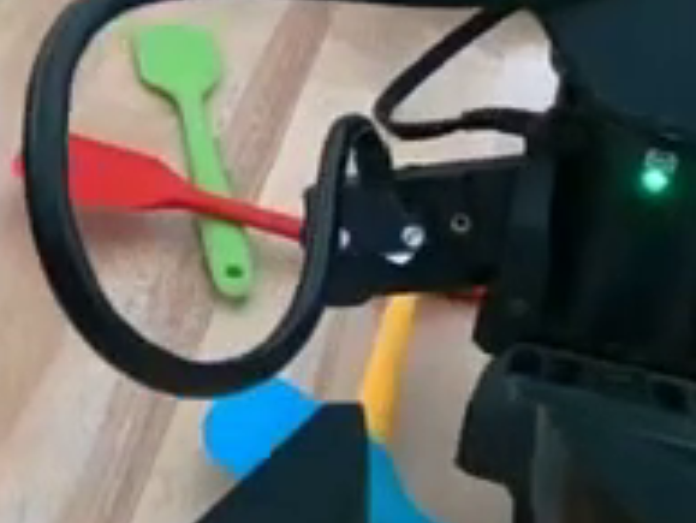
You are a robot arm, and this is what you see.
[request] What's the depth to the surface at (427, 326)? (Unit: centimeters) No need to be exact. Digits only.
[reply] 44
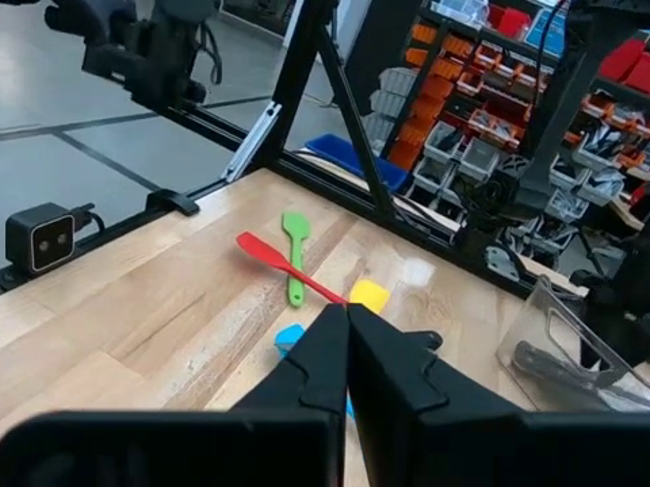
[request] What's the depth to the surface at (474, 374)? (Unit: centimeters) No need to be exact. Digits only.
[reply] 48
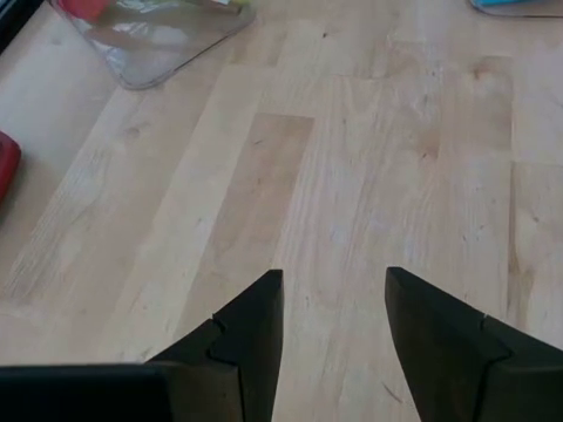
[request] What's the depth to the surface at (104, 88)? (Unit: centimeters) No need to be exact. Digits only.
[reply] 35
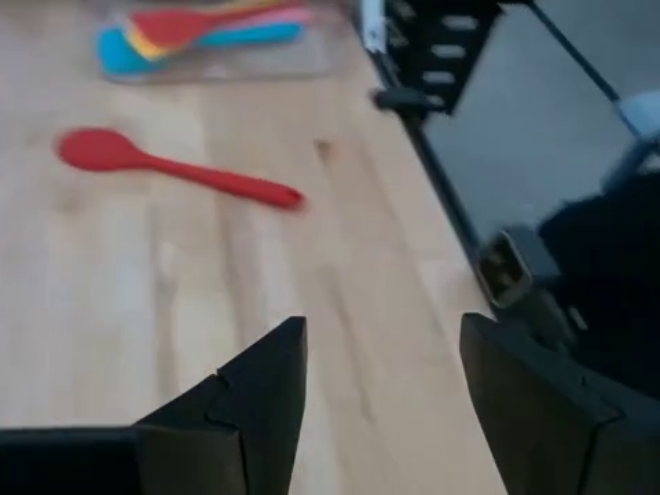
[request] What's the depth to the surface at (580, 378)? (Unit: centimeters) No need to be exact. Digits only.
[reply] 7
